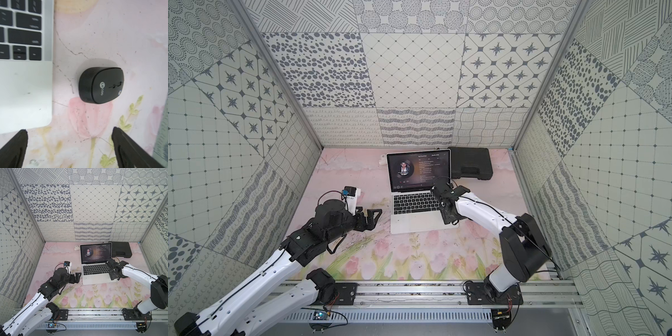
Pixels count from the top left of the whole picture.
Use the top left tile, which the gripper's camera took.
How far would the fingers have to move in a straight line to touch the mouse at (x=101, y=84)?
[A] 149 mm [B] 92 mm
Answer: B
